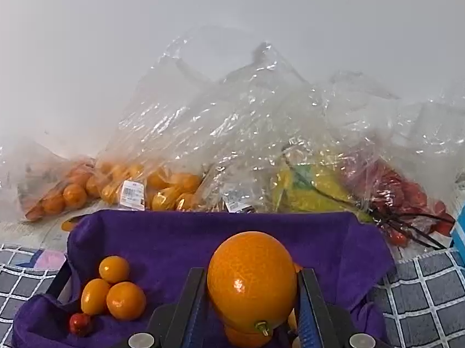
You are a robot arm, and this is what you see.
Drag the purple towel seen at 349,256 horizontally toward the nearest side edge of the frame. Which of its sides is at the front, right or left? Right
Would a rightward swipe starting at the small red fruit seen at 80,322, as seen by the camera, head toward the orange seen at 249,278? Yes
Which should a helper touch first if told to work through the objects from right to left in this photo, the small red fruit seen at 80,322 or the orange seen at 249,278? The orange
If the two objects were slid sideways until they lined up along the camera's line of sight, which would be blocked from view, the orange seen at 249,278 or the small red fruit seen at 80,322? The small red fruit
